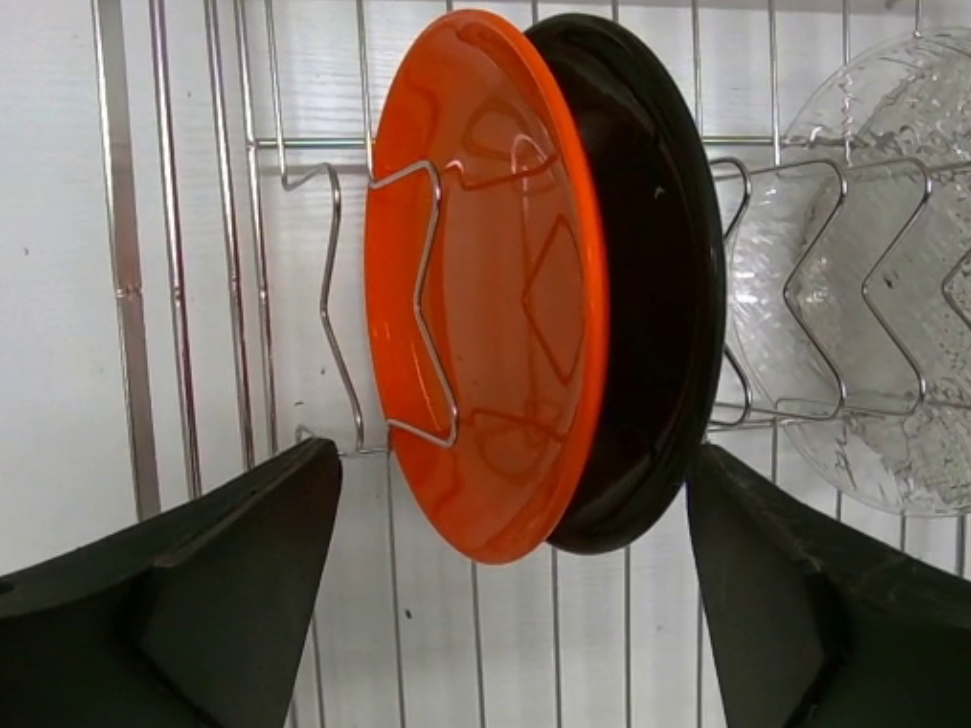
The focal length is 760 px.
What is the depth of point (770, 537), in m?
0.093
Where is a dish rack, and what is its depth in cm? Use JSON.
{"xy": [470, 694], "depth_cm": 31.2}
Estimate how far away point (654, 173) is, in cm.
17.3
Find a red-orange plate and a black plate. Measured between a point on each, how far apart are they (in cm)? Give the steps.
Red-orange plate: at (475, 491), depth ~ 21.5 cm
Black plate: at (632, 113), depth ~ 17.6 cm
Gap in the image plane ~ 10.3 cm
Depth gap = 21.5 - 17.6 = 3.9 cm
Distance = sqrt(gap in the image plane**2 + depth gap**2) = sqrt(10.3**2 + 3.9**2) = 11.0 cm
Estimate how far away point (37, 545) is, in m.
0.278
